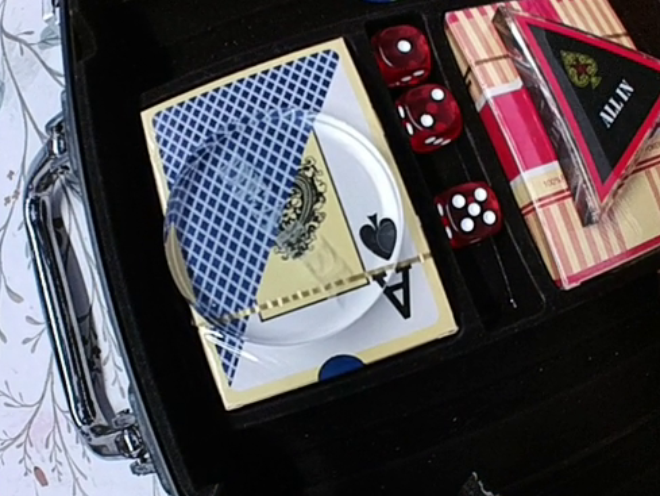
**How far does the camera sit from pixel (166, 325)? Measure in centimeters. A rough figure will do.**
11 centimeters.

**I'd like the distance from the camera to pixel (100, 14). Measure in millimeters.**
128 millimeters.

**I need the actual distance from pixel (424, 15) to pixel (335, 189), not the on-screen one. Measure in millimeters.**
65 millimeters.

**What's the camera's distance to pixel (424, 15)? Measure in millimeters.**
129 millimeters.

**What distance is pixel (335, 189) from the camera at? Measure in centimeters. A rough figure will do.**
12 centimeters.

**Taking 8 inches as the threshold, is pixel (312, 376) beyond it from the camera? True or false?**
False.

